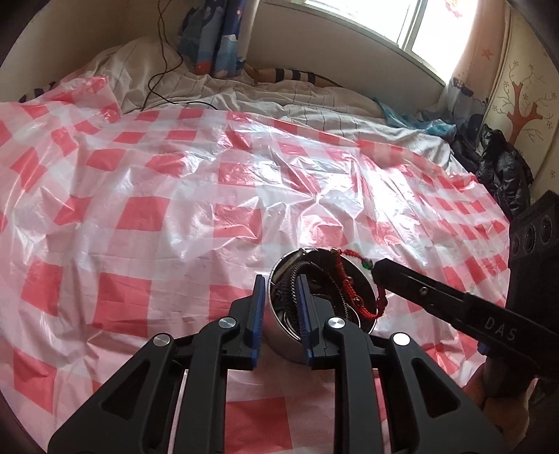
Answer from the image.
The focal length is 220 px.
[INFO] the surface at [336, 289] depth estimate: 18 cm
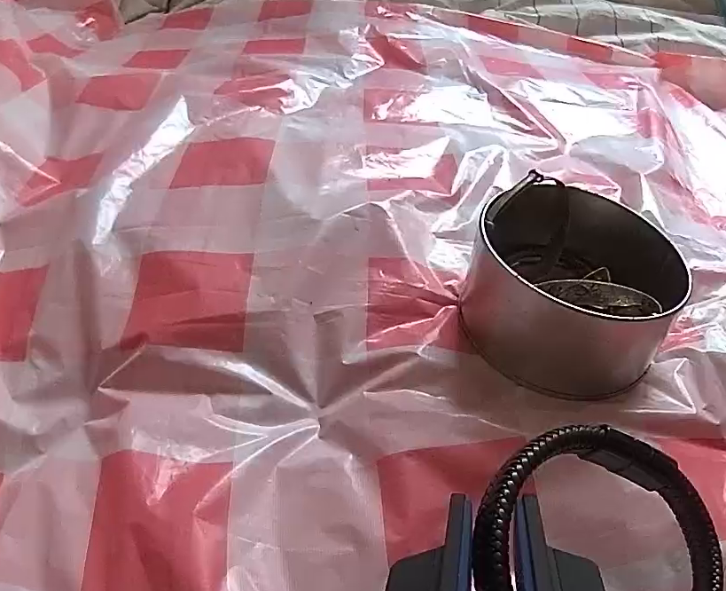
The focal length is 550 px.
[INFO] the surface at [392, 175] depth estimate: 32 cm
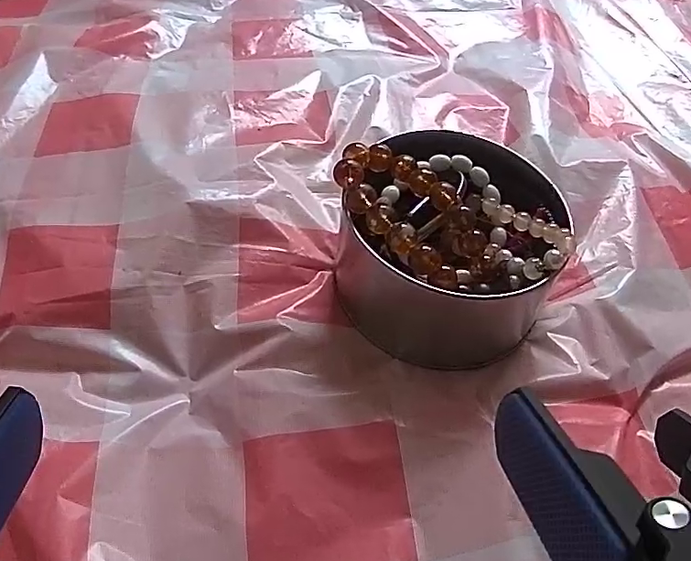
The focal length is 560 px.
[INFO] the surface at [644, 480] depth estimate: 19 cm
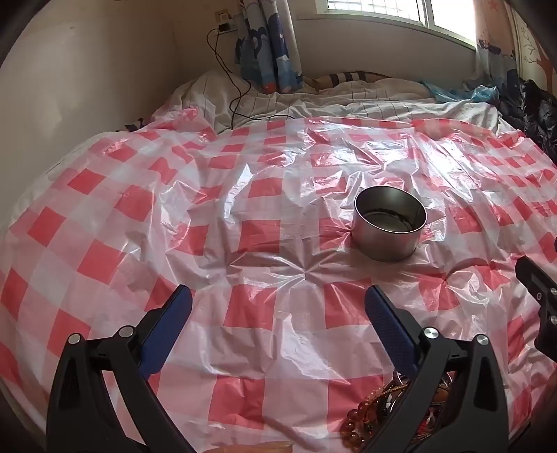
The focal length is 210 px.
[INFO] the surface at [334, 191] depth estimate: 34 cm
